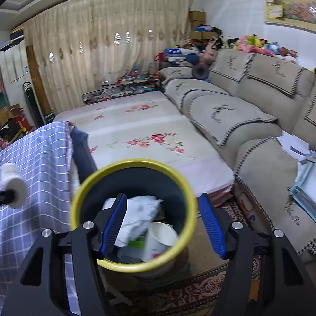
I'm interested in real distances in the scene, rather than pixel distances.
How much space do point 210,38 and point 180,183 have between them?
2.324 metres

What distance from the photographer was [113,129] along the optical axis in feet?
4.523

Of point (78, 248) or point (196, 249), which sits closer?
point (78, 248)

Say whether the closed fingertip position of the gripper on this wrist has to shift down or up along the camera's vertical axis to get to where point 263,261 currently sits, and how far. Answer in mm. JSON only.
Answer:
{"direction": "down", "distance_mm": 20}

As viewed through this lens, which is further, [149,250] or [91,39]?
[91,39]

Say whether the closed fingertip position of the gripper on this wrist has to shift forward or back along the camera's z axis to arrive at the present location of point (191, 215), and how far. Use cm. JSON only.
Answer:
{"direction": "forward", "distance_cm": 9.1}

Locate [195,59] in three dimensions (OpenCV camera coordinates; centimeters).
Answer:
(50.6, -137.3, 170.1)

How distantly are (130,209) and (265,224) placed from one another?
27.91 inches

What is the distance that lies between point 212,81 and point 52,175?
193.0cm

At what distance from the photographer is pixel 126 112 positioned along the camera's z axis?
1.666 metres

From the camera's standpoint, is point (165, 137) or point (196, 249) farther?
point (165, 137)

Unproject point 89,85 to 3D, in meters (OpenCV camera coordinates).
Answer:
(-1.215, -1.283, 2.231)

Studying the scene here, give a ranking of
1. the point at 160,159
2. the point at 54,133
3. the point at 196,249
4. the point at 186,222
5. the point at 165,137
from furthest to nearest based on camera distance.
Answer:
the point at 165,137 > the point at 160,159 > the point at 196,249 > the point at 54,133 > the point at 186,222

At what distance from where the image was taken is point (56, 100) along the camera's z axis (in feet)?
6.951

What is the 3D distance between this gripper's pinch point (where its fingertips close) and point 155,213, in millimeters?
218

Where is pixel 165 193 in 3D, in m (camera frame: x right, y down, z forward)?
(0.016, 0.078, 0.325)

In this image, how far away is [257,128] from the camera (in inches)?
30.06

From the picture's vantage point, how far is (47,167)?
267 millimetres

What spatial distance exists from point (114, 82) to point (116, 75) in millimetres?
161

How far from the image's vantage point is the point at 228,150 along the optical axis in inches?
32.92

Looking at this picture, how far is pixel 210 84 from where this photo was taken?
5.001 ft

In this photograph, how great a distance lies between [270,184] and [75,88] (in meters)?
2.888

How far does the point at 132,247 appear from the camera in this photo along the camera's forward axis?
273mm

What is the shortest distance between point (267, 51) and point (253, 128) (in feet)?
3.272

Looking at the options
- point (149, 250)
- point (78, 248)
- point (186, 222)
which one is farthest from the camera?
point (149, 250)

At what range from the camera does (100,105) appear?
6.533ft

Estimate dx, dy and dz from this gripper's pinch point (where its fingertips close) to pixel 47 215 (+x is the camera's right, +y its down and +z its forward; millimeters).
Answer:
(-187, 56, 53)
